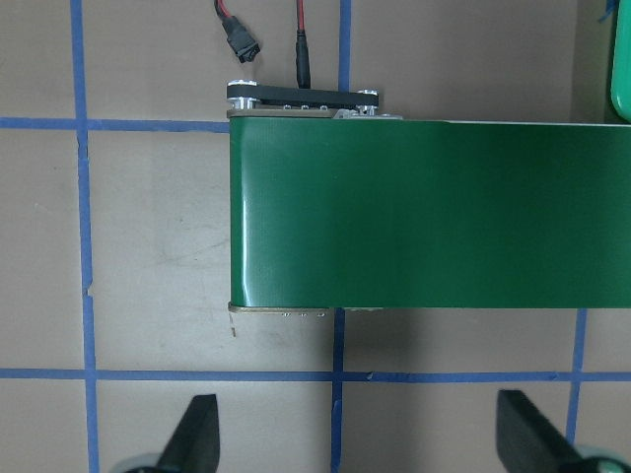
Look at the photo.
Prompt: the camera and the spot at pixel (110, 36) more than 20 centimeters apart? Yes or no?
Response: Yes.

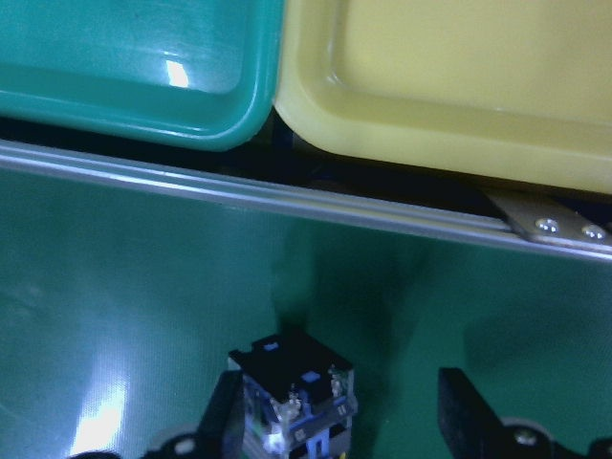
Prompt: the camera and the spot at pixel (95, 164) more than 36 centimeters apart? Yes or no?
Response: No.

